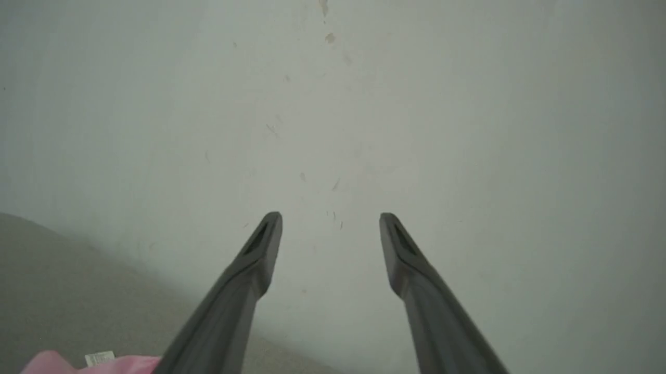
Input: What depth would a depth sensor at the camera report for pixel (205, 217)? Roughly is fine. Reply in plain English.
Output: 526 millimeters, roughly.
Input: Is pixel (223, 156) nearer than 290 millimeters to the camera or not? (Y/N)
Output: N
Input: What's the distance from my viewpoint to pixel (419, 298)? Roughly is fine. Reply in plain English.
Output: It's about 71 millimeters away.
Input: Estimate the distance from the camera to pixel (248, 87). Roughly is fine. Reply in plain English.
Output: It's about 461 millimeters away.
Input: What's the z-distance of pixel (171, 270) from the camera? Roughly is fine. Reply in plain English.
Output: It's about 579 millimeters away.
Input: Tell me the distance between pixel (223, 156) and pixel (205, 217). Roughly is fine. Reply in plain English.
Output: Estimated: 139 millimeters.
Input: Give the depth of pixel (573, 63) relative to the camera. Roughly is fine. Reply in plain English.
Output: About 353 millimeters from the camera.
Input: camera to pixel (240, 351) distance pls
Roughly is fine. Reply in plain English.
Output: I'd say 67 millimeters.
